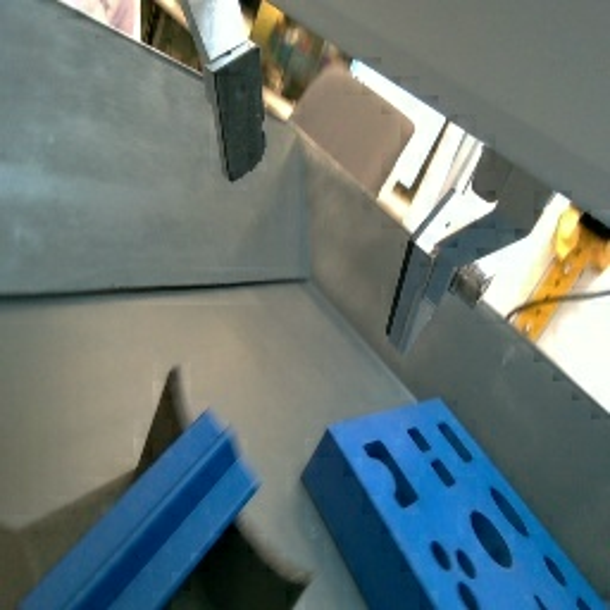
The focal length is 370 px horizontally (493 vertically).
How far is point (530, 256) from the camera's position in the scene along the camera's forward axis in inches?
22.26

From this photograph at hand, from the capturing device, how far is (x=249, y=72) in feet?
0.468

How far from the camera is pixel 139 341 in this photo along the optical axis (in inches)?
13.43

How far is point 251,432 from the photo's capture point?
340 mm

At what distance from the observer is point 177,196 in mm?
435

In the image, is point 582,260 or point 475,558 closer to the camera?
point 475,558

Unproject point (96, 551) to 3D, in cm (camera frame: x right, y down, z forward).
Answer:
(-9.1, 8.4, 16.6)

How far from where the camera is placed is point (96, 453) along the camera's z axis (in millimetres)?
250

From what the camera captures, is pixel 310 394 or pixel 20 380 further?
pixel 310 394

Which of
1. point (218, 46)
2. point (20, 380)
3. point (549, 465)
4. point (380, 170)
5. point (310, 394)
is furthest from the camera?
point (380, 170)

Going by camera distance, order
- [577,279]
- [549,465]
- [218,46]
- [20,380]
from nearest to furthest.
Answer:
[218,46], [20,380], [549,465], [577,279]

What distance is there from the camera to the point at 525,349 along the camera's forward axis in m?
0.510

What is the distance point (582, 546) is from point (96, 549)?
555 mm

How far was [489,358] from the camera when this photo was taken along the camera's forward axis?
528 mm

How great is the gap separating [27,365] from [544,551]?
475 millimetres

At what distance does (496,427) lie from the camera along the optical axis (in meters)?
0.514

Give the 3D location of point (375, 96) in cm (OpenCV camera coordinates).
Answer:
(26.0, -52.8, 124.9)

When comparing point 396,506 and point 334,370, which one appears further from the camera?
point 334,370

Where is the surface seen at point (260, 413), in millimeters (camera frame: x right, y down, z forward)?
(-36, 80, 364)

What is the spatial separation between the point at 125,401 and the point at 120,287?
0.112 m

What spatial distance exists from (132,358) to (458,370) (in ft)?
1.448

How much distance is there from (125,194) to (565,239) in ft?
1.864

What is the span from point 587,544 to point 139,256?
591 millimetres
